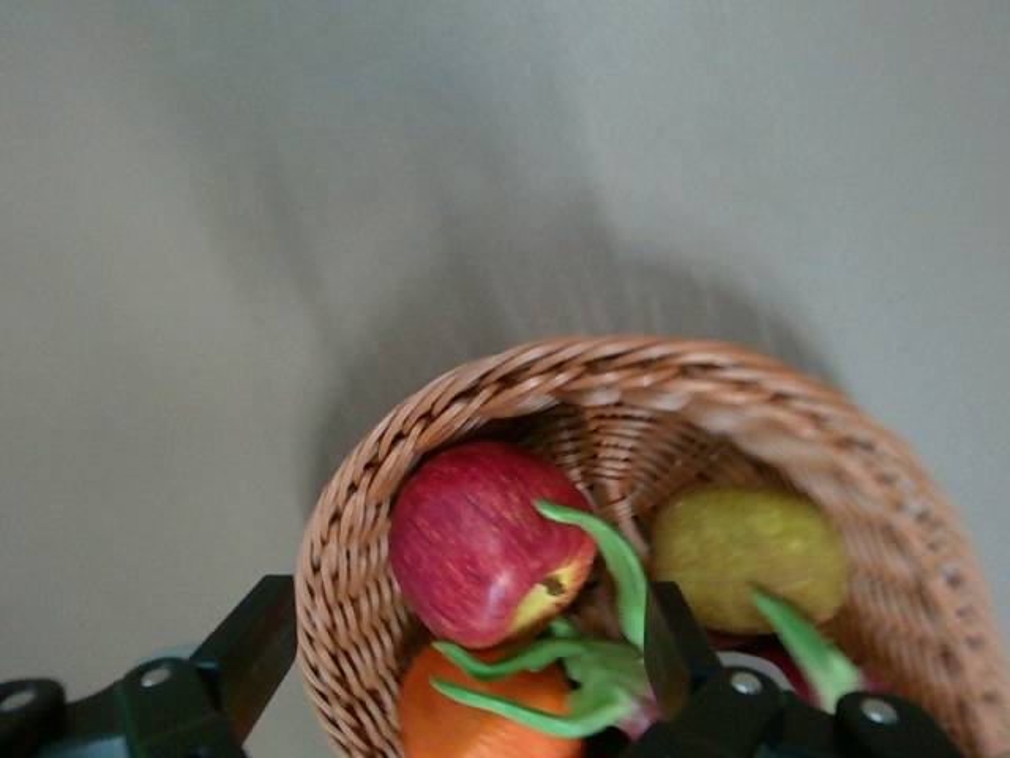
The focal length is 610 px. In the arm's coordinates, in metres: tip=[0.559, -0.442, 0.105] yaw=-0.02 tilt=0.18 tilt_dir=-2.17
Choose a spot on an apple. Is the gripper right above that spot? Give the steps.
Apple: at (485, 569)
Spot straight below the gripper: (487, 556)
Error right in the image ≈ -0.001 m
Error up in the image ≈ -0.004 m
Image right, in the arm's axes = (cos(yaw), sin(yaw)) = (cos(-0.02), sin(-0.02)) = (1.000, -0.020)
Image up, in the arm's axes = (-sin(yaw), cos(yaw)) = (0.020, 1.000)
Move = error right × image right + error up × image up = -0.001 × (1.000, -0.020) + (-0.004) × (0.020, 1.000) = (-0.001, -0.004) m
Goal = tip + move = (0.559, -0.442) + (-0.001, -0.004) = (0.558, -0.446) m
Distance to move = √((-0.001)² + (-0.004)²) = 0.004 m
Lined up (within 0.02 m)? 0.004 < 0.02, so yes
